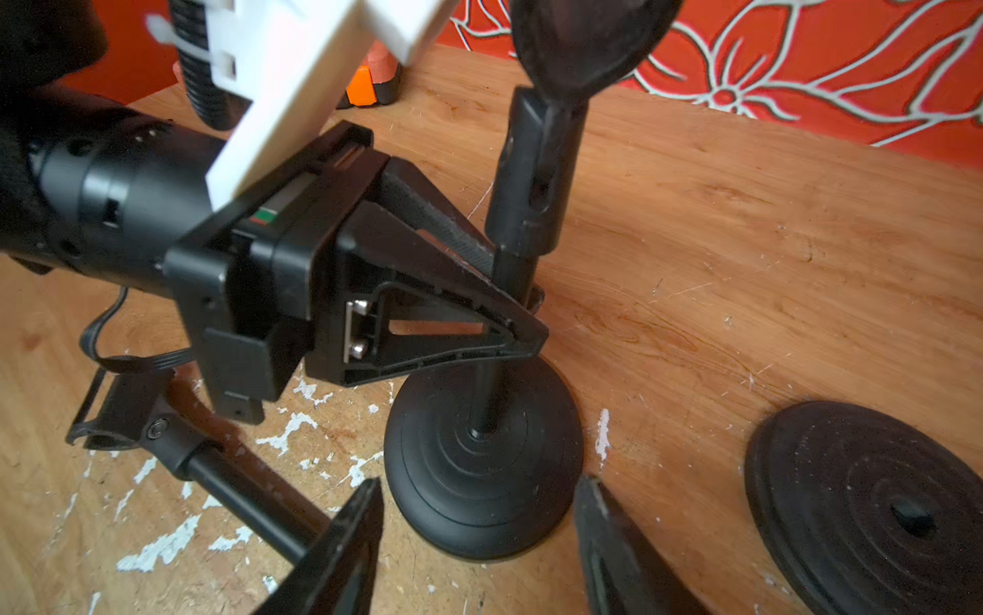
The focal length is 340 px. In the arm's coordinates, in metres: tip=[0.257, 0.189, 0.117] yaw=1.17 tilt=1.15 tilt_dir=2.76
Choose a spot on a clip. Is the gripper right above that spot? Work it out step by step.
Clip: pixel (176, 440)
Spot straight below the gripper: (489, 543)
Gap right in the image ≈ -0.173 m
Gap up in the image ≈ 0.042 m
Image right, in the arm's axes = (cos(yaw), sin(yaw)) = (cos(1.17), sin(1.17)) = (0.390, 0.921)
Image up, in the arm's axes = (-sin(yaw), cos(yaw)) = (-0.921, 0.390)
Move = gap right * image right + gap up * image up = -0.173 * (0.390, 0.921) + 0.042 * (-0.921, 0.390) = (-0.106, -0.143) m
New position = tip + move = (0.257, 0.189) + (-0.106, -0.143) = (0.151, 0.046) m
Length of the move = sqrt((-0.106)^2 + (-0.143)^2) = 0.178 m
Lined up (within 0.02 m)? 0.178 >= 0.02, so no
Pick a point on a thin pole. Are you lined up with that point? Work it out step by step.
Thin pole: pixel (488, 398)
Spot straight below the gripper: (489, 543)
Gap right in the image ≈ 0.000 m
Gap up in the image ≈ 0.053 m
Image right, in the arm's axes = (cos(yaw), sin(yaw)) = (cos(1.17), sin(1.17)) = (0.390, 0.921)
Image up, in the arm's axes = (-sin(yaw), cos(yaw)) = (-0.921, 0.390)
Move = gap right * image right + gap up * image up = 0.000 * (0.390, 0.921) + 0.053 * (-0.921, 0.390) = (-0.049, 0.021) m
New position = tip + move = (0.257, 0.189) + (-0.049, 0.021) = (0.208, 0.210) m
Length of the move = sqrt((-0.049)^2 + 0.021^2) = 0.053 m
Lined up (within 0.02 m)? 0.053 >= 0.02, so no
